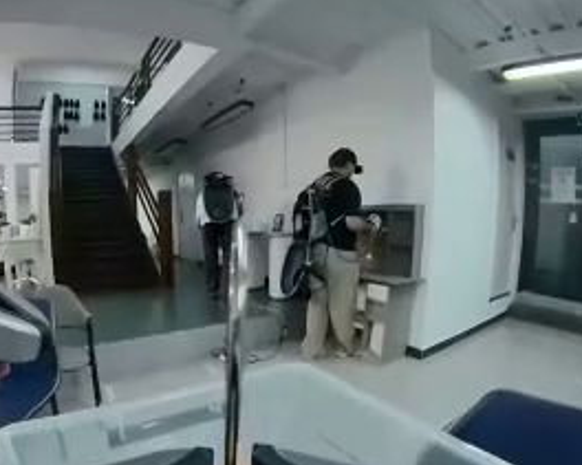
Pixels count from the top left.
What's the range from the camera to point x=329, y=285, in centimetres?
Approx. 271.0 cm

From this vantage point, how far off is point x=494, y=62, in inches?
Approx. 113.1 in

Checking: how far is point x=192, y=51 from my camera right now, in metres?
Approx. 3.132 m

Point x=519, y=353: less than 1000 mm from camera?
No

